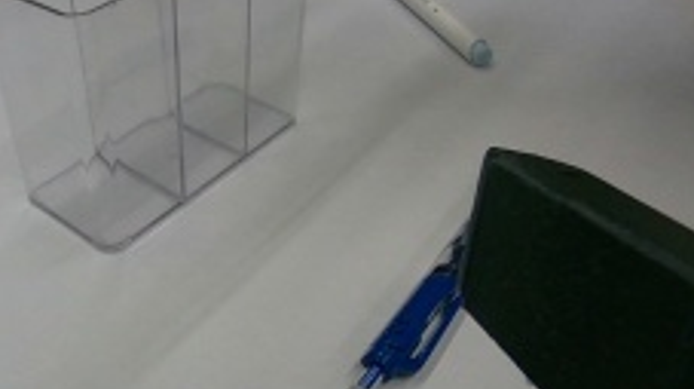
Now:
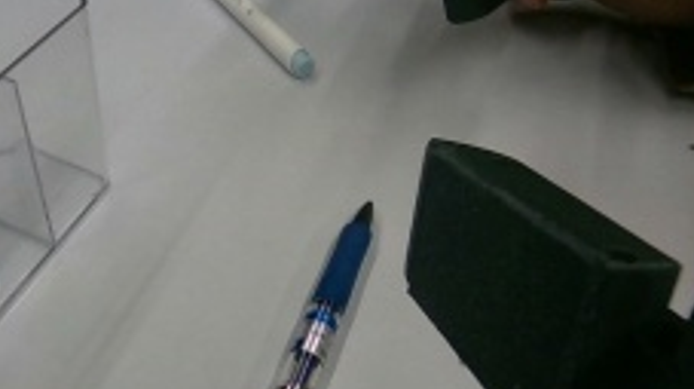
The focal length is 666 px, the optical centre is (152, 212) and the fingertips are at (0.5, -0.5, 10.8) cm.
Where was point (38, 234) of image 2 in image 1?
[232, 145]
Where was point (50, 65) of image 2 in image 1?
out of view
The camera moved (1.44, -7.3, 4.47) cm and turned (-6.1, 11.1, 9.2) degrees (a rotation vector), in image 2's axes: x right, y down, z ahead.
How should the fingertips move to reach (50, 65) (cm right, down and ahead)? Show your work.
Same point in image 1: out of view, so can't triangulate
Depth ≈ 21.2 cm
Right of the camera = (x − centre x) × depth ÷ focal length = (50 − 152) × 21.2 ÷ 666 = -3.2 cm
Down from the camera = (y − centre y) × depth ÷ focal length = (65 − 212) × 21.2 ÷ 666 = -4.7 cm
Offset = (right, down, depth) − fingertips = (-3.2, -4.7, 21.2) − (0.5, -0.5, 10.8) = (-3.7, -4.2, 10.4) cm
Is that point where the fingertips would close? no
